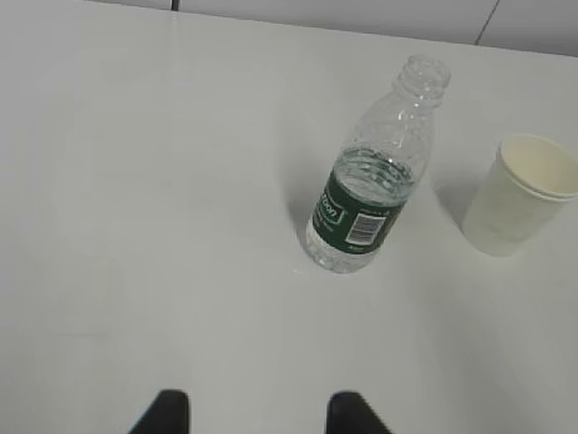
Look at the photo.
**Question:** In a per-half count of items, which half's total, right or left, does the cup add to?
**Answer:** right

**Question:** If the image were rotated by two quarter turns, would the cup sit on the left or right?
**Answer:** left

